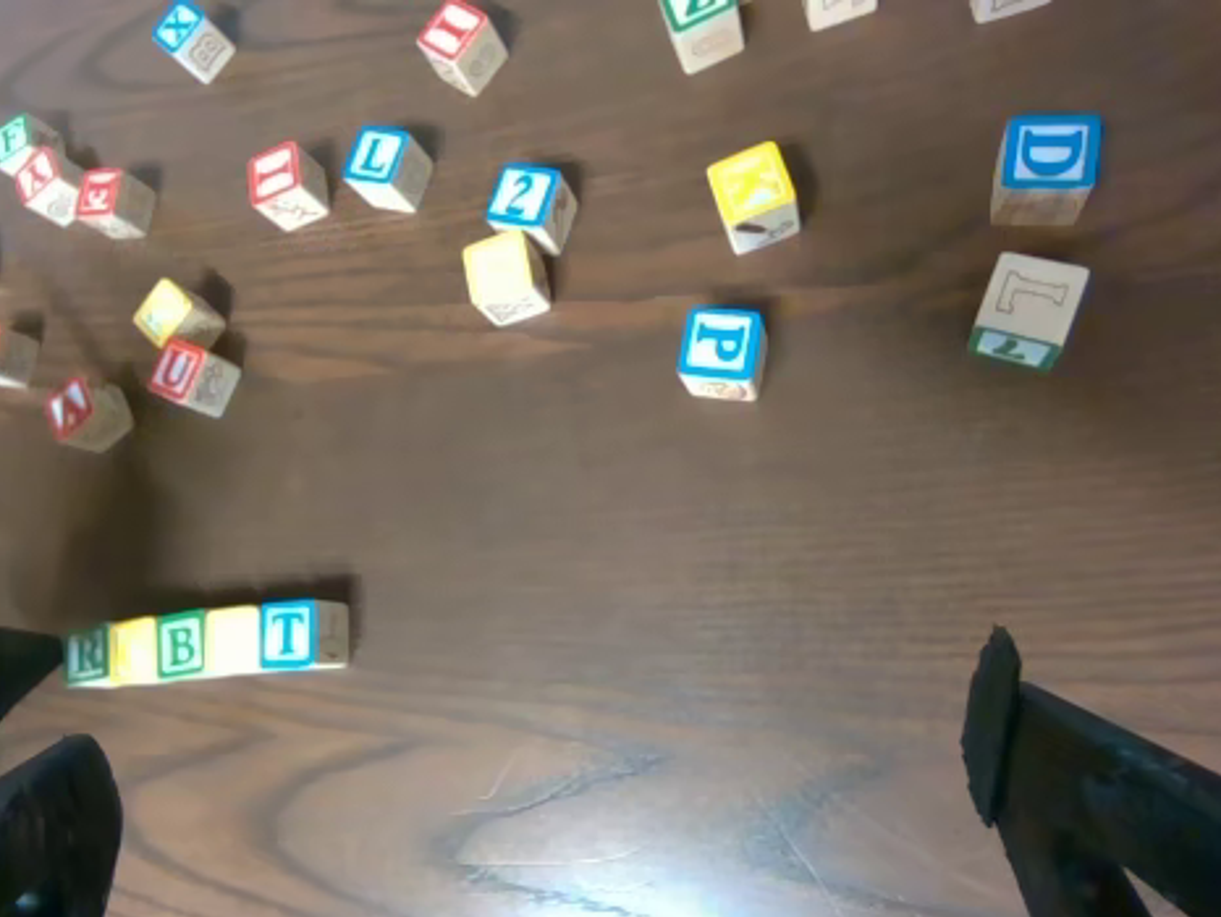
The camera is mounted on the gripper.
A person stands opposite the camera, facing it. Is 'reach left from the yellow block located at (748, 179)' the right advice for getting the red-lettered cube located at (286, 174)?
no
Suppose the planner flips the frame vertically. Which side, right or left, holds the red-lettered cube located at (286, 174)?
left
